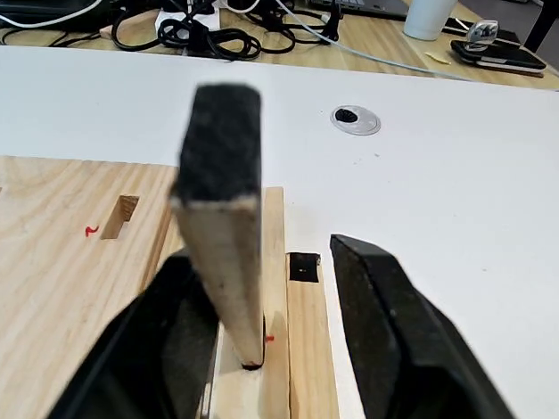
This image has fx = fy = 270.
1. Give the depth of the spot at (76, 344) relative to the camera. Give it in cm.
12.4
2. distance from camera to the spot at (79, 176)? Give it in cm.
19.2
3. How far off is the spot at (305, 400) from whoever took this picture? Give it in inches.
5.0
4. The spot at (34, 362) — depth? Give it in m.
0.117
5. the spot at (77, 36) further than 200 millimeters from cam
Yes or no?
Yes.
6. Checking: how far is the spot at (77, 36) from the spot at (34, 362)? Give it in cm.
47.4
